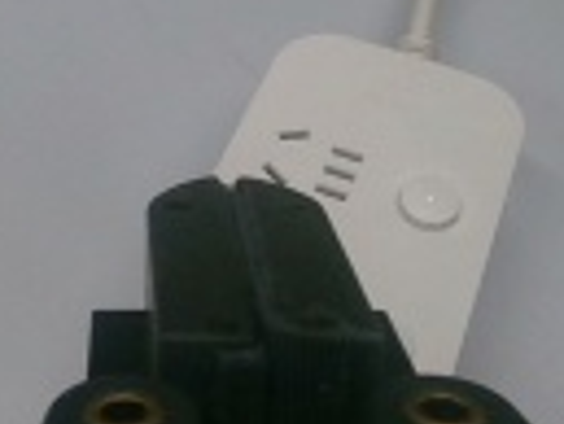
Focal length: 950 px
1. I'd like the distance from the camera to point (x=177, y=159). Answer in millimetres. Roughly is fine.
272mm.
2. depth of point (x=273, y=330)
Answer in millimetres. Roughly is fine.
77mm.
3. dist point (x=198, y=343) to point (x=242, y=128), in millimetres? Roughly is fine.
167mm.
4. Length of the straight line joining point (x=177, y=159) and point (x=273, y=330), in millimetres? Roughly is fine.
199mm.
